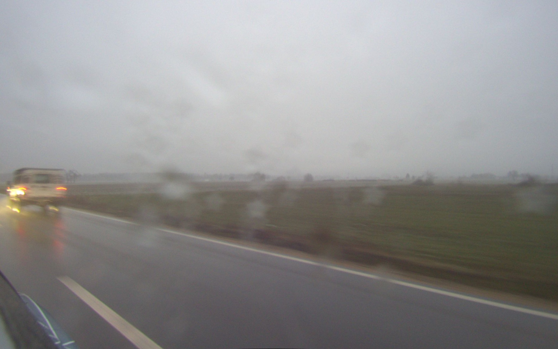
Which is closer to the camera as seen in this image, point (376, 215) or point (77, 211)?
point (77, 211)

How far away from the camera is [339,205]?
91.1ft

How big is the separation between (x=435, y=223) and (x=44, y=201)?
19052 millimetres

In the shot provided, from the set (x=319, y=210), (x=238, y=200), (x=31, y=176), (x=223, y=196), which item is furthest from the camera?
(x=223, y=196)

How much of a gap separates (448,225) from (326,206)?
39.9 feet

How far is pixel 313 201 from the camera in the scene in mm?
32673

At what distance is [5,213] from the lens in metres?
13.8

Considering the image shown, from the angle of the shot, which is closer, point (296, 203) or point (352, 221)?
point (352, 221)

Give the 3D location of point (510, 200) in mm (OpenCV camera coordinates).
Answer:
(26069, 2914, 32024)

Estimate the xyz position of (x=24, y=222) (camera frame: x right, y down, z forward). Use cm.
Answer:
(-906, 171, 1049)

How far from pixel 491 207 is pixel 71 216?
101 feet

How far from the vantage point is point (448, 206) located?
25792mm

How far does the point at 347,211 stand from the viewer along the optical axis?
74.8 ft

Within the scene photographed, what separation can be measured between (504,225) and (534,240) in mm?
3794

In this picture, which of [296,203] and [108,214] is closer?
[108,214]

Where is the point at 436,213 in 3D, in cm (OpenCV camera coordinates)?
(1158, 277, 2069)

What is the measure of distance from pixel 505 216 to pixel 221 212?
64.1 feet

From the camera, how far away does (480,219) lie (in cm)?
1730

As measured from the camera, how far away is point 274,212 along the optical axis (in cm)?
2137

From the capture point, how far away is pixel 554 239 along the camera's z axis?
38.8 feet

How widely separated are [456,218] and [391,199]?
19144 mm

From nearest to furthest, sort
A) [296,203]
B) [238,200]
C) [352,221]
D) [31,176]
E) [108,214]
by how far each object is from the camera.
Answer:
1. [31,176]
2. [108,214]
3. [352,221]
4. [296,203]
5. [238,200]

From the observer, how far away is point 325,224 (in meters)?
16.2
